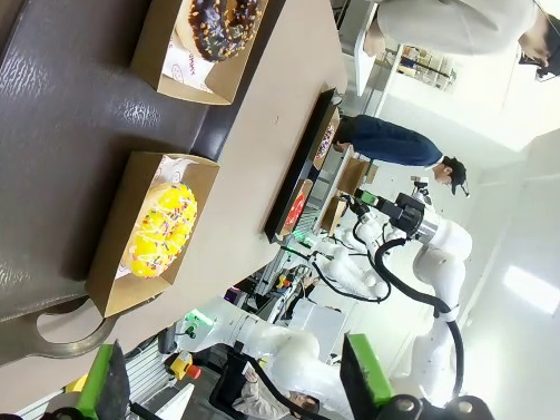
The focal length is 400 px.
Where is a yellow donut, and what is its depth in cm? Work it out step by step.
Location: (169, 208)
Opposite edges: (143, 278), (181, 184)
Size in the image = sqrt((181 - 143)**2 + (278 - 184)**2) = 101 px
Real size ~ 9.5 cm
Distance from the camera = focal length * real size / size in the image = 400 * 9.5 / 101 = 37.6 cm
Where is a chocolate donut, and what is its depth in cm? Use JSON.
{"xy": [219, 12], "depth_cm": 27.6}
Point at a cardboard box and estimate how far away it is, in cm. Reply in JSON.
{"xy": [202, 172], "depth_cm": 41.0}
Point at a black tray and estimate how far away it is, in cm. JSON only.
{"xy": [66, 113], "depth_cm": 23.4}
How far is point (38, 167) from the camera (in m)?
0.231
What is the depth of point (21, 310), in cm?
26.6
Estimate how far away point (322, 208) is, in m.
2.561
